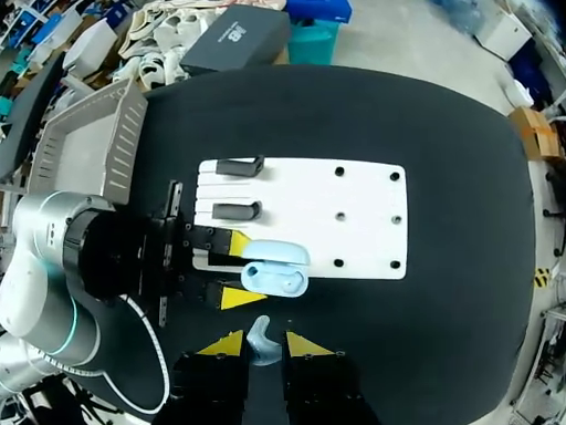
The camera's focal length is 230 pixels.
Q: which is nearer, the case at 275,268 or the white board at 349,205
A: The case.
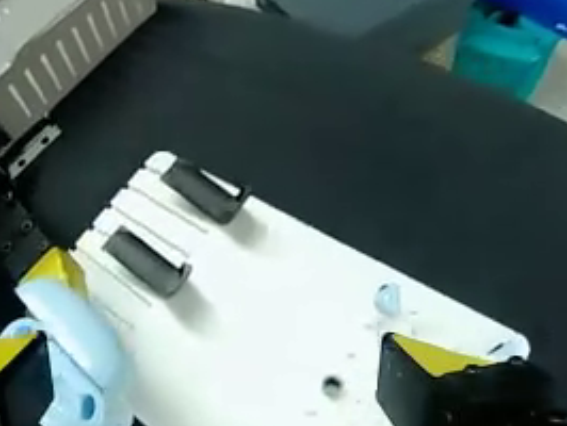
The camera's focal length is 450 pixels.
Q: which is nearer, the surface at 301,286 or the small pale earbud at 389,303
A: The small pale earbud at 389,303.
